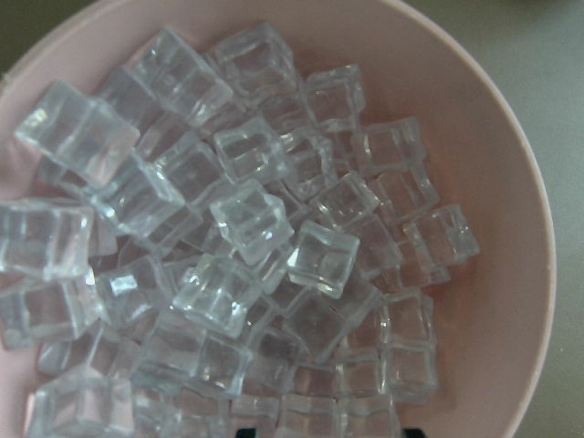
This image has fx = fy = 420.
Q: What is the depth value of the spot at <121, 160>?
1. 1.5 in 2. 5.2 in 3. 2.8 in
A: 2.
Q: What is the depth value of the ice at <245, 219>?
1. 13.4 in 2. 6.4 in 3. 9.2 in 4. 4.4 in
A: 2.
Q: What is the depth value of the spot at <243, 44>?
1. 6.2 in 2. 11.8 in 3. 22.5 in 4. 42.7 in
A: 1.
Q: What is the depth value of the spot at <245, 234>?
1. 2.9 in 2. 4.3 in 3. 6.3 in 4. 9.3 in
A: 3.
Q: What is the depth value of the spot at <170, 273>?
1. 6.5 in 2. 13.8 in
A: 1.
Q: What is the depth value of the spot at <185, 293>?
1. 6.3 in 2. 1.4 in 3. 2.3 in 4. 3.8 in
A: 1.
